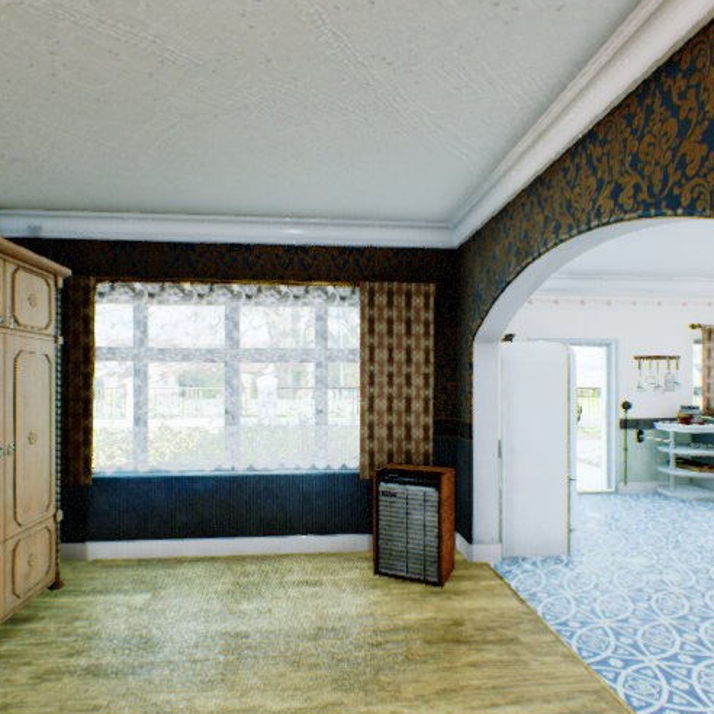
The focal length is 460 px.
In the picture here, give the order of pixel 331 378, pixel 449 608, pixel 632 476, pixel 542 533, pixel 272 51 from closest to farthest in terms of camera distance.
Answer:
pixel 272 51, pixel 449 608, pixel 542 533, pixel 632 476, pixel 331 378

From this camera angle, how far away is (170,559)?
13.9 feet

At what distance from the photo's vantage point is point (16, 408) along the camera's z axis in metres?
3.17

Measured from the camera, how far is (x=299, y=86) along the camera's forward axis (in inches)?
98.5

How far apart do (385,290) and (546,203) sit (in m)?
1.83

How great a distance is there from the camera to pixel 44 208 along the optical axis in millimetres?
4169

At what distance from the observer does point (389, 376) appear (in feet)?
14.7

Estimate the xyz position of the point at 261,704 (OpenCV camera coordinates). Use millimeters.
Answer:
(-490, 1794, 2290)

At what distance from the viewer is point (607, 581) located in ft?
12.5

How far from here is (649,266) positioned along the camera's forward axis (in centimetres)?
633

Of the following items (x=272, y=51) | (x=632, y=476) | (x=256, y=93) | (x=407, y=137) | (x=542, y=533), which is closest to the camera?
(x=272, y=51)

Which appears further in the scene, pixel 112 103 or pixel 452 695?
pixel 112 103

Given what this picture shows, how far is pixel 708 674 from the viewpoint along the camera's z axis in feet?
8.43

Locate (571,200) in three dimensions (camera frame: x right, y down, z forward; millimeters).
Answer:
(1205, -871, 2685)

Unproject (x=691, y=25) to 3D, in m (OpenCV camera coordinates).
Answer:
(1.25, -1.24, 1.83)

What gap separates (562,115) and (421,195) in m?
1.41

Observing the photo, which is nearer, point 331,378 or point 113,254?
point 113,254

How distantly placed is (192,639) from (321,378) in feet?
8.11

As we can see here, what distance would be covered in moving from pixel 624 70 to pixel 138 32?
2.18 meters

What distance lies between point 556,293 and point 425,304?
3.30 m

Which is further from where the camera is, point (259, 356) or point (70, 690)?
point (259, 356)

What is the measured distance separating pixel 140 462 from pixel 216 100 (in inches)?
130

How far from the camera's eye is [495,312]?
3.95 meters
